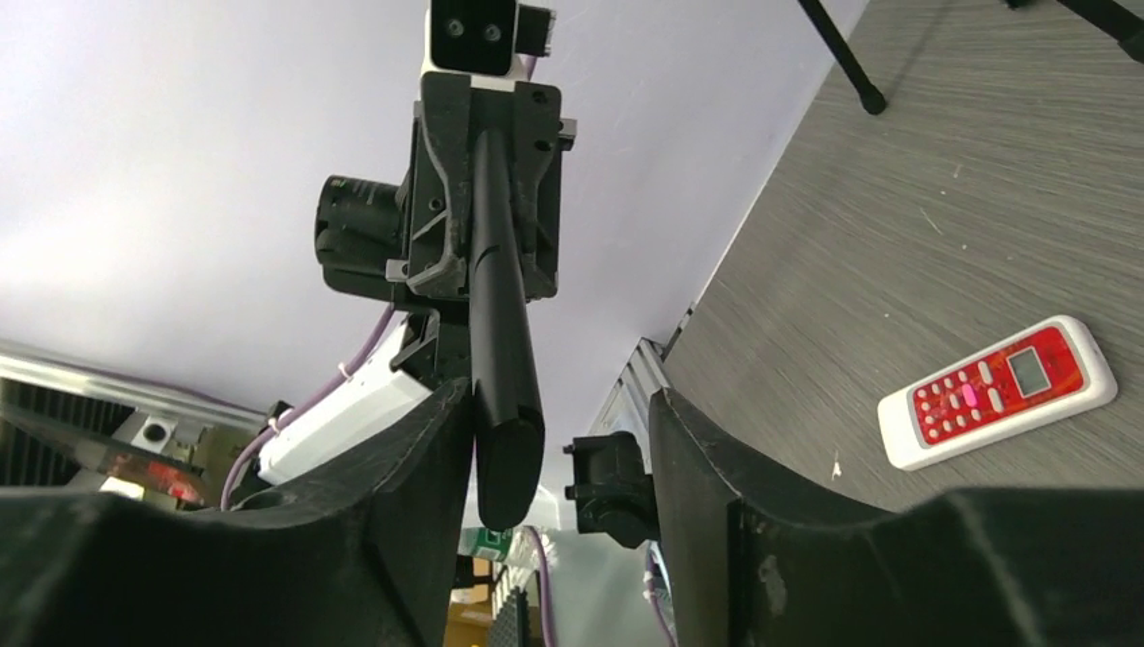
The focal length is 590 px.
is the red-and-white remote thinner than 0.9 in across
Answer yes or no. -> no
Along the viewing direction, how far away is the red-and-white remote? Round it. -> about 13 in
